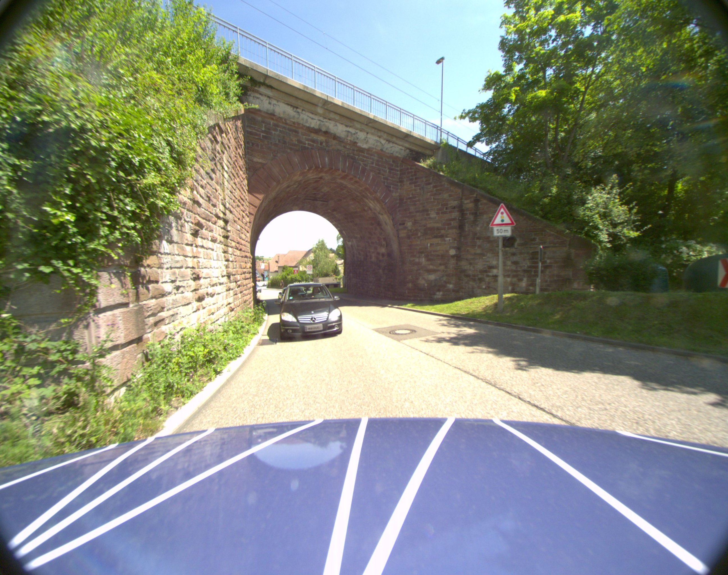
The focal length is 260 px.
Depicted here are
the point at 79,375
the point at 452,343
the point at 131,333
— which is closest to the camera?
the point at 79,375

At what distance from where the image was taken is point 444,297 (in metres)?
13.8

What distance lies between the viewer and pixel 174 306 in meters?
4.09

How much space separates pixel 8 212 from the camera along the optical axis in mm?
1911

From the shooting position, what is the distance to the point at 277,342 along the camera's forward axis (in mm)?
7524

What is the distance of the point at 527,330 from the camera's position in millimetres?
6903

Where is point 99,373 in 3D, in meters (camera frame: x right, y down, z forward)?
(-2.46, 0.77, 2.37)

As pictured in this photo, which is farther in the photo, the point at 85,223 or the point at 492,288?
the point at 492,288

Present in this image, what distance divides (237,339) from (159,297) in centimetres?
250

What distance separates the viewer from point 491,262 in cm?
1243

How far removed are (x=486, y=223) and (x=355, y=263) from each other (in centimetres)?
1174

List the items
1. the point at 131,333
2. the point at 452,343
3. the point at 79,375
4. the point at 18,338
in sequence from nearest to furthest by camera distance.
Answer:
the point at 18,338
the point at 79,375
the point at 131,333
the point at 452,343

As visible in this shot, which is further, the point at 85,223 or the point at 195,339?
the point at 195,339

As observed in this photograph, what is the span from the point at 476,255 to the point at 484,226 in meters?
1.44

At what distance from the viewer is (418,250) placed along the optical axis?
1443cm

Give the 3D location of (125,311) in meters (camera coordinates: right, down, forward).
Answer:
(-2.72, 0.24, 2.89)

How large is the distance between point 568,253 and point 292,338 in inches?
457

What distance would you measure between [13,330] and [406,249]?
46.0 feet

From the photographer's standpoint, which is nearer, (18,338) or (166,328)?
(18,338)

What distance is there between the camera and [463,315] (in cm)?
1000

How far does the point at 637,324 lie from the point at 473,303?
17.2ft

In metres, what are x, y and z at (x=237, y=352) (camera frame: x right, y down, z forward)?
(-2.69, 1.30, 5.37)

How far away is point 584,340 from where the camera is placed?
18.8 ft
